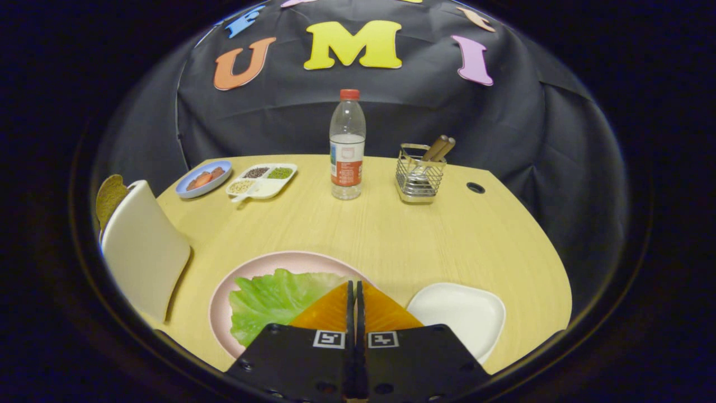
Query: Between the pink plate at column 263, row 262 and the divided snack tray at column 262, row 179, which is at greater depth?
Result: The divided snack tray sits farther back.
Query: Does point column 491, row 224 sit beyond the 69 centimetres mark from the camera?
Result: no
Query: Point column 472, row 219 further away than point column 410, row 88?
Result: no
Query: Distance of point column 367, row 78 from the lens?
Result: Looks like 48.3 centimetres.
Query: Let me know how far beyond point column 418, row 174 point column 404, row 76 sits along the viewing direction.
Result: Point column 404, row 76 is farther by 13.7 centimetres.
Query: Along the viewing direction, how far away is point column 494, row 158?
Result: Somewhere near 61.8 centimetres.
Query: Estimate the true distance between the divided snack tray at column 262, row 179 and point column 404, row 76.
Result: The distance is about 60.9 centimetres.
